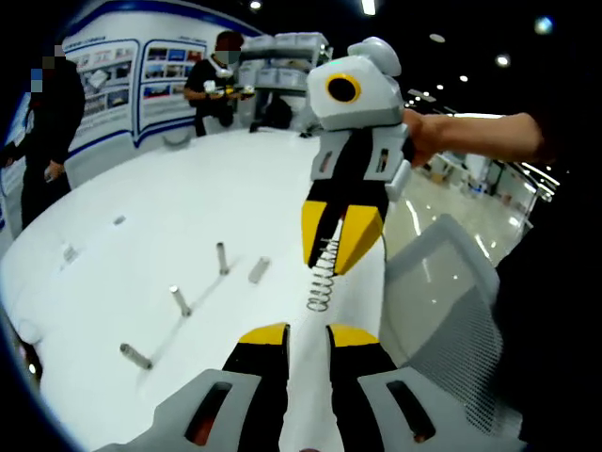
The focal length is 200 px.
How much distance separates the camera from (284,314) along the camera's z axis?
25.5 cm

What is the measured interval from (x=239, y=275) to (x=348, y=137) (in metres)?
0.249

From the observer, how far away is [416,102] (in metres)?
4.523

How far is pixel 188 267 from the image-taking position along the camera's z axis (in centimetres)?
28.4

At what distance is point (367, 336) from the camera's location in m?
0.083

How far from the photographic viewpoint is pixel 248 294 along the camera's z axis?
0.271 metres

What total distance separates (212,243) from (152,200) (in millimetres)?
279

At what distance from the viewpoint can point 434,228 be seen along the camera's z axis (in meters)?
0.302

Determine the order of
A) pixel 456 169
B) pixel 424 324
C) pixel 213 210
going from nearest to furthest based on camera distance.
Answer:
pixel 424 324, pixel 213 210, pixel 456 169

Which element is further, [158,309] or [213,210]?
[213,210]

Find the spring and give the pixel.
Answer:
(322, 277)

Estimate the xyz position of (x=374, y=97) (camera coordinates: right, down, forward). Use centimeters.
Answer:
(5.3, -10.0, 11.9)

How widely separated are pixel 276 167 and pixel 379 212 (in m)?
0.667

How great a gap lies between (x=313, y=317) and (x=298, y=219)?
0.244 m

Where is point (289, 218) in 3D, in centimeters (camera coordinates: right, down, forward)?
(-3.4, -2.7, 44.9)

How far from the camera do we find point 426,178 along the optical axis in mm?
4554

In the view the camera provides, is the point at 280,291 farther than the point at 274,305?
Yes

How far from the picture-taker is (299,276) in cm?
31.7
